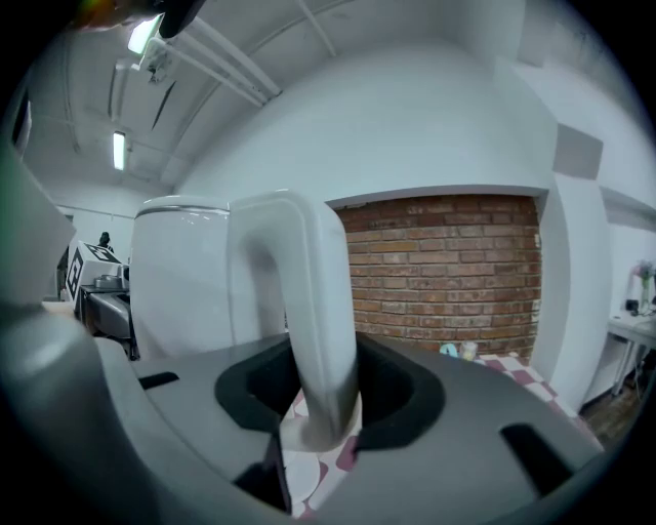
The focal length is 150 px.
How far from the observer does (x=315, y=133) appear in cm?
78.6

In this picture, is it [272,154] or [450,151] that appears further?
[272,154]

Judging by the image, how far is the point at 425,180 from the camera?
52.5 cm

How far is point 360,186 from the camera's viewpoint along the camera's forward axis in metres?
0.652

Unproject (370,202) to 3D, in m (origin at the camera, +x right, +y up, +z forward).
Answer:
(0.218, 0.303, 0.761)

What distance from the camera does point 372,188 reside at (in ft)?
2.054

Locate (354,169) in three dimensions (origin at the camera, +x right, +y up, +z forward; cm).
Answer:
(12.2, 43.3, 66.9)

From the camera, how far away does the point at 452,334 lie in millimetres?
547

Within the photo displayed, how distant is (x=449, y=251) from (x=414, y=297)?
26.1 centimetres

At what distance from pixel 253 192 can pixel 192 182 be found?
2027 mm

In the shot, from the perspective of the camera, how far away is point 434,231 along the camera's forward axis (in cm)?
62.0

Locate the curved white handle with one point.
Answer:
(306, 307)

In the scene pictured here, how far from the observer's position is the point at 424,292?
2.049 ft

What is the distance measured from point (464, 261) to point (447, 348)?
503mm

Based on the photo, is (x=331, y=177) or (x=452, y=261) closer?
(x=452, y=261)

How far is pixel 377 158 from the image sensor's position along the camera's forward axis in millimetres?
620

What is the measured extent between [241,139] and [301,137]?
0.895 m

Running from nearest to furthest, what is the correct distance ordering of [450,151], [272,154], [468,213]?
[450,151] < [468,213] < [272,154]
